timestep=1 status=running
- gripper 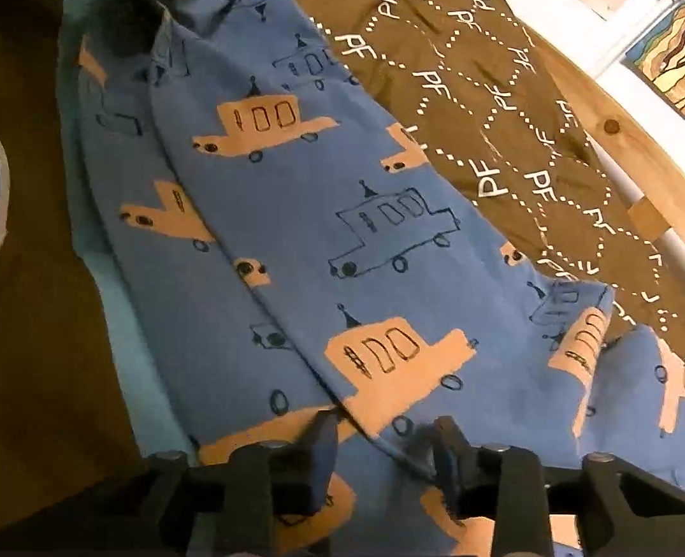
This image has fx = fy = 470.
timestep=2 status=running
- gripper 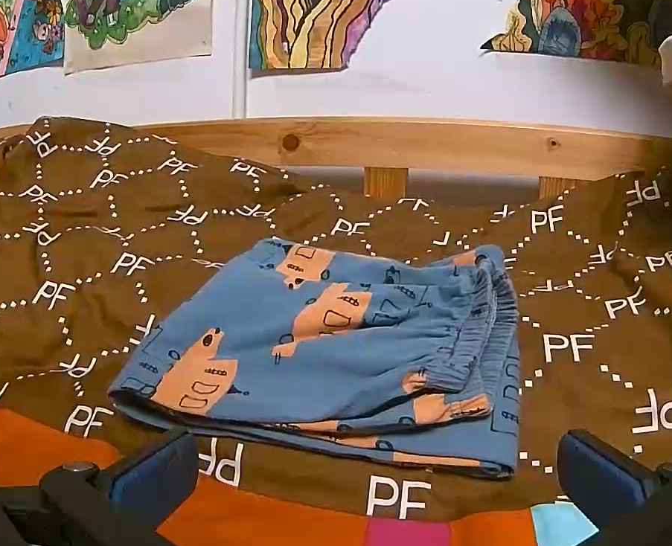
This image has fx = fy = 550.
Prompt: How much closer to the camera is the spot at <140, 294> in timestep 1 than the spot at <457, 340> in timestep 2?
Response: 5.7 inches.

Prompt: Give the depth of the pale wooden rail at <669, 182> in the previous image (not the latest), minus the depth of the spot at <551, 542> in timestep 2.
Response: 8.4 inches.

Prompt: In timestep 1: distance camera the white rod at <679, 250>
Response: About 17.0 inches.

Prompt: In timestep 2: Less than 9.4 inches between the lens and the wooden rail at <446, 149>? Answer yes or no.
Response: No.

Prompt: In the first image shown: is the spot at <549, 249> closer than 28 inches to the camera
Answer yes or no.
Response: Yes.

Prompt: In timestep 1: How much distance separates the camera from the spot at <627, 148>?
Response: About 18.0 inches.

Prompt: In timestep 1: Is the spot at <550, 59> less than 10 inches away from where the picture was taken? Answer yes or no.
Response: No.

